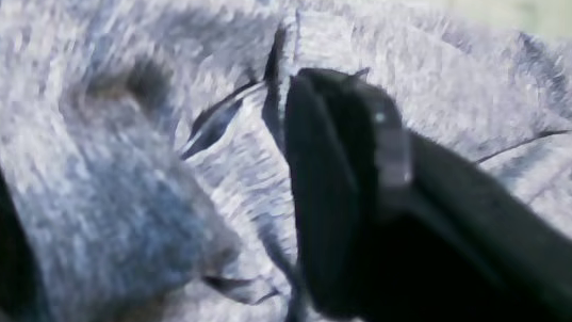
The distance from the camera to the spot at column 472, row 214 is seven centimetres.
The distance from the camera to the spot at column 399, row 175 is eight centimetres.
The distance from the camera to the spot at column 337, row 39 is eighteen centimetres.
The distance from the camera to the spot at column 503, row 2 is twenty-eight centimetres.
The distance from the camera to the spot at column 535, row 28 is thirty centimetres.
The distance from the camera to the spot at column 336, row 151 is nine centimetres.
The distance from the camera to the spot at column 519, row 292 comes out to seven centimetres.
